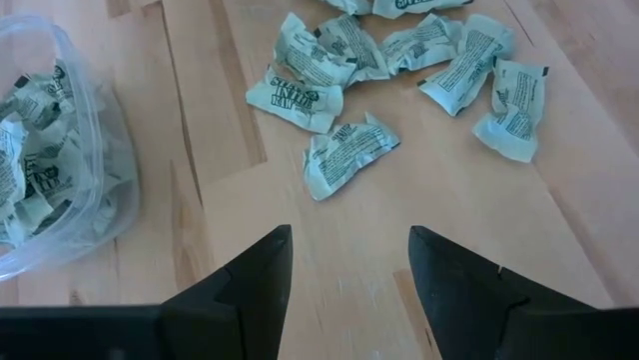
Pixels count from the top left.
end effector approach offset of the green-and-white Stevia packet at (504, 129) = 6 centimetres.
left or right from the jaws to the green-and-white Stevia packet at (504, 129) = Right.
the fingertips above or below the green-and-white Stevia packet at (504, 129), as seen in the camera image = Below.
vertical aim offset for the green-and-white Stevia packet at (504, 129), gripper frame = Up 3 centimetres.
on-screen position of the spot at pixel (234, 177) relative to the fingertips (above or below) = Above.
